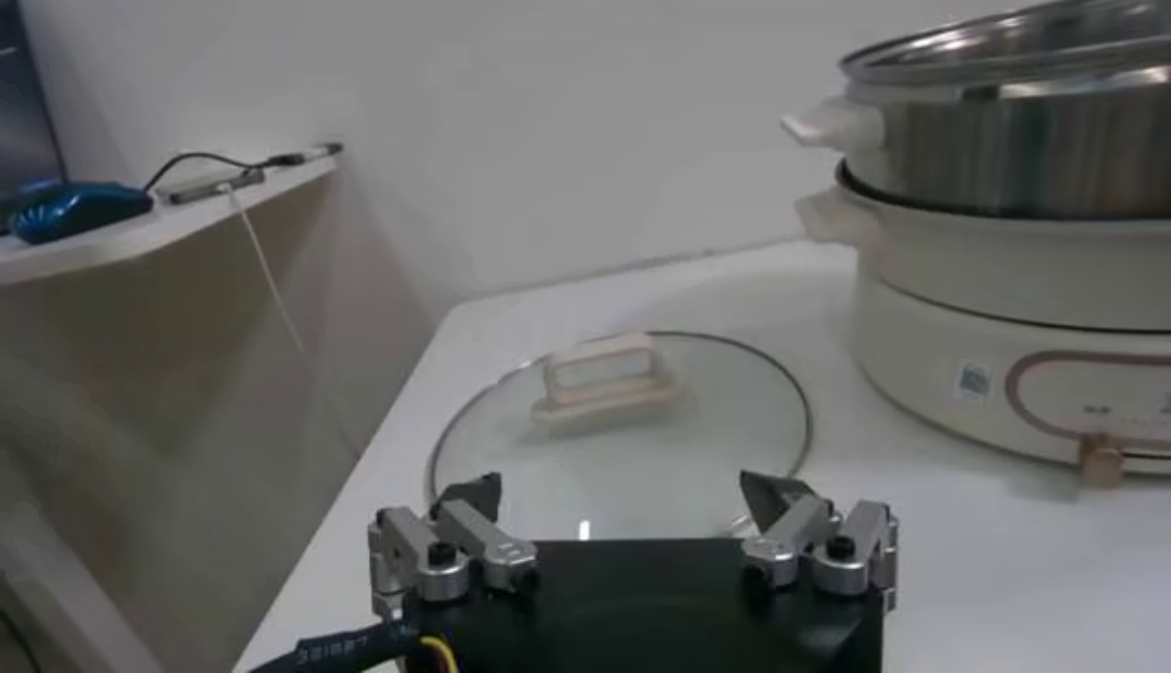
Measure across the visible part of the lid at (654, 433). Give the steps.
Real span ≈ 28.3 cm
Edges: (442, 438), (812, 431)
Apparent span = √((812 − 442)² + (438 − 431)²) = 370 px
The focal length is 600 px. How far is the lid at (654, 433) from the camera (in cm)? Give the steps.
Depth = focal length × real span ÷ apparent span = 600 × 28.3 ÷ 370 = 45.9 cm
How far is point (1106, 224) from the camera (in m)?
0.26
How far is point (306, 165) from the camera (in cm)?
65.2
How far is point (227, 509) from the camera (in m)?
0.96
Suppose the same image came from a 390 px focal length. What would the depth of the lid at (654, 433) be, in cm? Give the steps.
Depth = focal length × real span ÷ apparent span = 390 × 28.3 ÷ 370 = 29.8 cm
